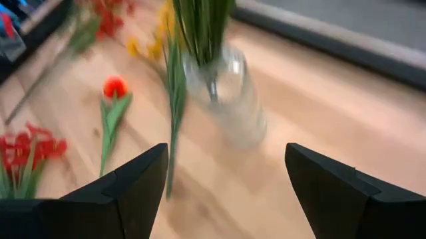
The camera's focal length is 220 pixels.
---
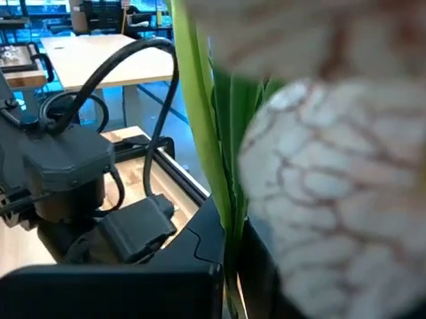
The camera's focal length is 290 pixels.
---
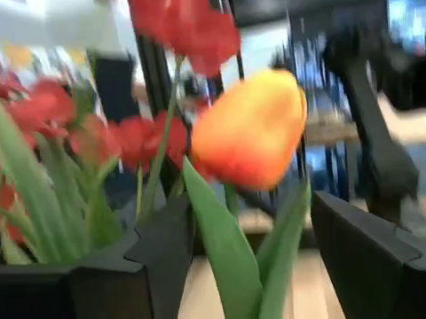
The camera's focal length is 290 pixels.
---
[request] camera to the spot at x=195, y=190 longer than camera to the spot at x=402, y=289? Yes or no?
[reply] yes
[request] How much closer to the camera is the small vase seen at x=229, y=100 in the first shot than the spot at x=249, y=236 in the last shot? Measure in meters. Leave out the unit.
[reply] 0.408
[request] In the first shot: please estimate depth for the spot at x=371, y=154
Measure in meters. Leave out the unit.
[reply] 0.209
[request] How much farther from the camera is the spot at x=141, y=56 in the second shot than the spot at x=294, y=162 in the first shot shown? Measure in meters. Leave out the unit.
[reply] 1.765
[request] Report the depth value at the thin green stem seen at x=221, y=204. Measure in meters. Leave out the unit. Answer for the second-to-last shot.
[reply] 0.083
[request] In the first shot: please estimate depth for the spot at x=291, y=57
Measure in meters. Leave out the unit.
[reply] 0.282
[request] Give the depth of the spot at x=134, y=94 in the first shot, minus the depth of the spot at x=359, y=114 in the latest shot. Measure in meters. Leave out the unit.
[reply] -0.145
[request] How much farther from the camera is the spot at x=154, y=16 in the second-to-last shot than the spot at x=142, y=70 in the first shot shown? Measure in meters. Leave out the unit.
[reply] 3.281
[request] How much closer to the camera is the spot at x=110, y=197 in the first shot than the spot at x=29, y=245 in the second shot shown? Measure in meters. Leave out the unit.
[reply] 0.396
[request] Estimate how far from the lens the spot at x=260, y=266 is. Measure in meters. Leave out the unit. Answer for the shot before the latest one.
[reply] 0.072
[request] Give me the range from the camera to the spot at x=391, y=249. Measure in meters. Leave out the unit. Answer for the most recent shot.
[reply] 0.062
